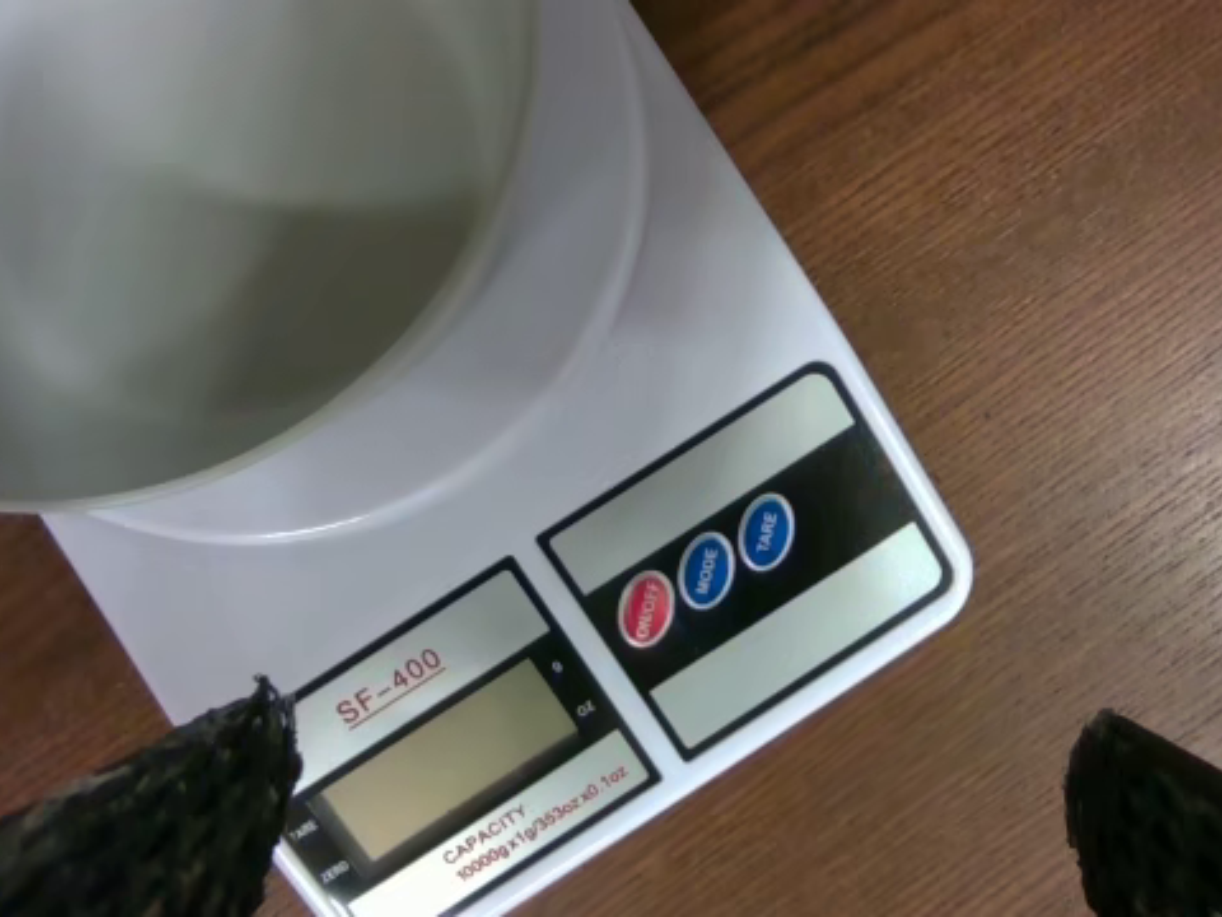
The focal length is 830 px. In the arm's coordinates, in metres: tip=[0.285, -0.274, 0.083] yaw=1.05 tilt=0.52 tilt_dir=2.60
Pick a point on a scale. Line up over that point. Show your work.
Scale: at (574, 564)
Going straight down, the gripper lands at: (686, 648)
Error right in the image ≈ -0.022 m
Error up in the image ≈ 0.017 m
Image right, in the arm's axes = (cos(yaw), sin(yaw)) = (cos(1.05), sin(1.05)) = (0.498, 0.867)
Image up, in the arm's axes = (-sin(yaw), cos(yaw)) = (-0.867, 0.498)
Move = error right × image right + error up × image up = -0.022 × (0.498, 0.867) + 0.017 × (-0.867, 0.498) = (-0.026, -0.011) m
Goal = tip + move = (0.285, -0.274) + (-0.026, -0.011) = (0.259, -0.285) m
Distance to move = √((-0.026)² + (-0.011)²) = 0.028 m
Lined up already (within 0.02 m)? 0.028 ≥ 0.02, so no
